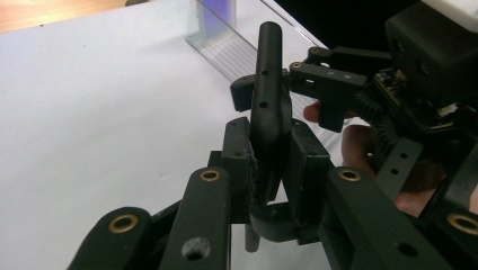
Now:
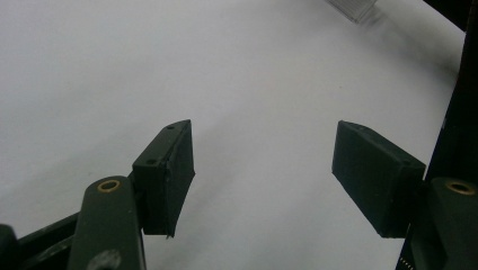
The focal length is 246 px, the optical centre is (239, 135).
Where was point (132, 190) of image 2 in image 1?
on the gripper
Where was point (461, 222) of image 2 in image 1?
on the gripper
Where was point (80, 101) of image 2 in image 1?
out of view
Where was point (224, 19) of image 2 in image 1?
[163, 179]
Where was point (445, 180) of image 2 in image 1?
on the gripper
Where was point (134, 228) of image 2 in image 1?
on the gripper
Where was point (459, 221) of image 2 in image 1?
on the gripper
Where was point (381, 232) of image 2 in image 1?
on the gripper
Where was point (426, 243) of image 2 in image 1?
on the gripper
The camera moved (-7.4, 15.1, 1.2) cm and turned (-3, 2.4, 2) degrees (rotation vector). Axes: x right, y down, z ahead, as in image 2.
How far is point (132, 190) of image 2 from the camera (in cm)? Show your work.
In image 1: it moves with the camera, so can't triangulate
Depth by eye ≈ 7.0 cm
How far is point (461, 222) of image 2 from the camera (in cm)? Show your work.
In image 1: it moves with the camera, so can't triangulate
Depth by eye ≈ 5.5 cm
